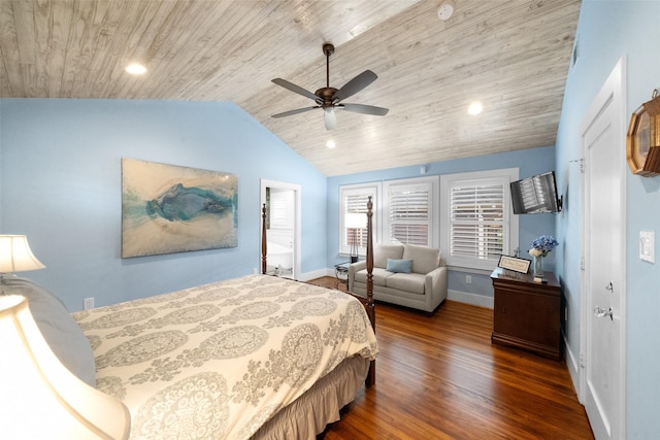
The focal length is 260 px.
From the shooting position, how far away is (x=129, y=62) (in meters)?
2.24

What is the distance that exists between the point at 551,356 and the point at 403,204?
2939mm

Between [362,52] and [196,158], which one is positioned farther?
[196,158]

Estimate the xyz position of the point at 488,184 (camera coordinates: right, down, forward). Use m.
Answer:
(2.45, -0.54, 3.96)

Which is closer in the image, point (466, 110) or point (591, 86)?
point (591, 86)

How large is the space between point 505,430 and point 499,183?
10.6 ft

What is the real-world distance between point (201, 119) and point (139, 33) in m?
1.96

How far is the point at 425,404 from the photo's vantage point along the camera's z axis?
1.95 metres

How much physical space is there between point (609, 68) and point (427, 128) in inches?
91.0

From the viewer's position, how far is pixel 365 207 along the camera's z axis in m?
5.39

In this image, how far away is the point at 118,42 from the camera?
1.93 m

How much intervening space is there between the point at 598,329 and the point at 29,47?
4.24 m

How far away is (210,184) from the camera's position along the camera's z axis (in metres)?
3.92

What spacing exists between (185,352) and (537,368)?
2986 millimetres

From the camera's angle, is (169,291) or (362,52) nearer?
(362,52)

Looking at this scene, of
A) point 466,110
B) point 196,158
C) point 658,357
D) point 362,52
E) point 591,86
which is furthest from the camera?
point 196,158

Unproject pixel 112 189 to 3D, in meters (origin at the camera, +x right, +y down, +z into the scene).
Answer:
(-2.58, -0.37, 3.04)

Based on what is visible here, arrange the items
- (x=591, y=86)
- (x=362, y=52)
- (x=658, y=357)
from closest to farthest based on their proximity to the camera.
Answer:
(x=658, y=357), (x=591, y=86), (x=362, y=52)

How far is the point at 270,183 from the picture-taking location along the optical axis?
15.8ft

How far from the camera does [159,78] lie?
2713 millimetres

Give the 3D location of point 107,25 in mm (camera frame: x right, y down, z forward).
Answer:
(-1514, -1328, 1743)

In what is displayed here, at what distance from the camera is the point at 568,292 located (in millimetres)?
2443

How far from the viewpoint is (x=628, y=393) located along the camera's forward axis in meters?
1.13
